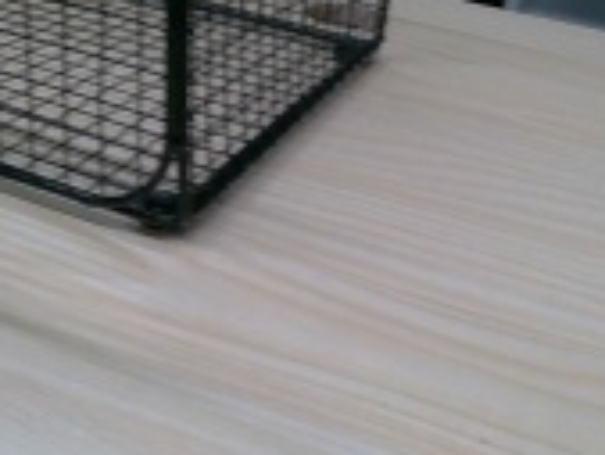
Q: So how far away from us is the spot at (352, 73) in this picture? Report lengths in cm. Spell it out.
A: thirty-nine centimetres
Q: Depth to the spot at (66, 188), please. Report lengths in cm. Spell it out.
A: twenty-five centimetres
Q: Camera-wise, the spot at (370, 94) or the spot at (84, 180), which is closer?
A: the spot at (84, 180)
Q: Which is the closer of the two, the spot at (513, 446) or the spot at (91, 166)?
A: the spot at (513, 446)
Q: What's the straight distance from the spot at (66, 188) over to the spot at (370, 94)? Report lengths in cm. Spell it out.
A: seventeen centimetres
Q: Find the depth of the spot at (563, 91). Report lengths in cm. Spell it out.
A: forty centimetres
